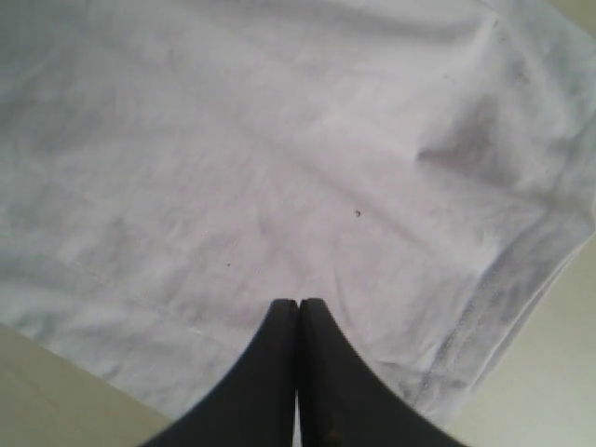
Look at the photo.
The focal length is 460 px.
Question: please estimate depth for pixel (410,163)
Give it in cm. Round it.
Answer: 21

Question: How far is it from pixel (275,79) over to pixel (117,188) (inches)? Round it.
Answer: 3

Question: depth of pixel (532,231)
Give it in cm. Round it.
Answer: 23

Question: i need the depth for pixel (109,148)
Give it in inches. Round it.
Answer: 7

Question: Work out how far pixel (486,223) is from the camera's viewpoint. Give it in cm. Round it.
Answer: 22

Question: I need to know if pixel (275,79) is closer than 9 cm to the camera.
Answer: No.

